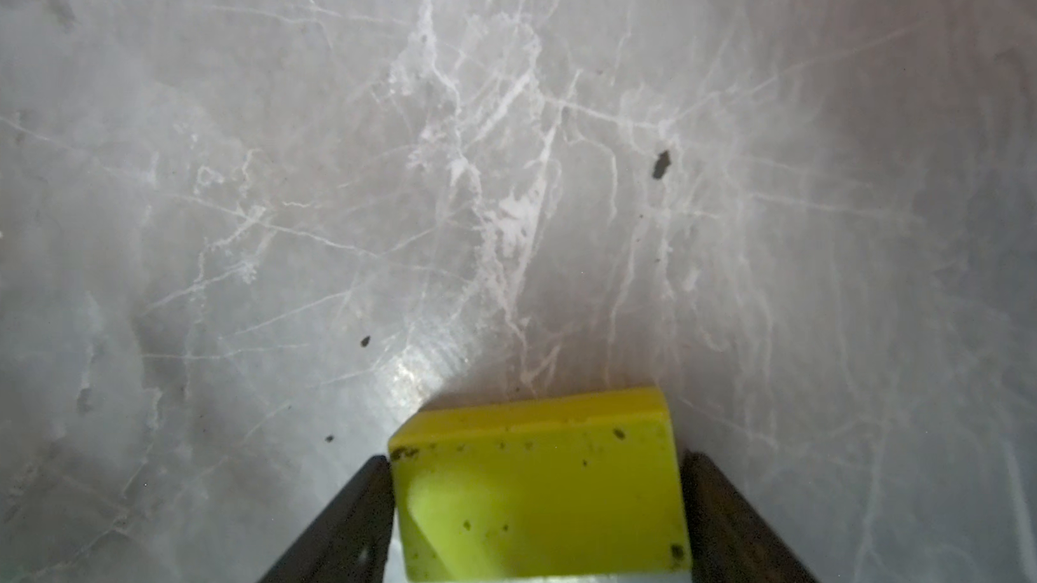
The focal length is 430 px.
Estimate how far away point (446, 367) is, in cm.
10.6
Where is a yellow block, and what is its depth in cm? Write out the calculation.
Position in the image: (531, 487)
Opposite edges: (397, 507), (678, 477)
Apparent size = sqrt((678 - 397)**2 + (507 - 477)**2) = 283 px
Physical size ~ 5.9 cm
Distance = focal length * physical size / apparent size = 430 * 5.9 / 283 = 9.0 cm
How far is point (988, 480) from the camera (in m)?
0.09
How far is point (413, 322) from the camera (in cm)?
10.7
